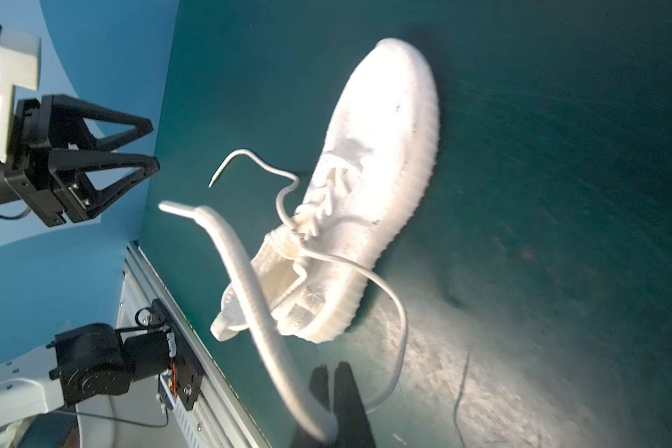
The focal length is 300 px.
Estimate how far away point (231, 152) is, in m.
0.41
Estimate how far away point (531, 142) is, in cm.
18.3
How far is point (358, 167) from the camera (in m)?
0.22
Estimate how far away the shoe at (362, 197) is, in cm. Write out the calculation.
Physical span ≈ 8.0 cm
Edge pixels: (314, 171), (406, 222)
Apparent span = √((406 − 314)² + (222 − 171)²) = 105 px
Depth = focal length × physical span ÷ apparent span = 300 × 8.0 ÷ 105 = 22.9 cm
